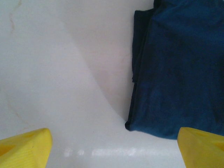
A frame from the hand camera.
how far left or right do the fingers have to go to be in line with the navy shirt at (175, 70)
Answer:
Right 9.6 cm.
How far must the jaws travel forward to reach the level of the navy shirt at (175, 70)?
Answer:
13.3 cm.
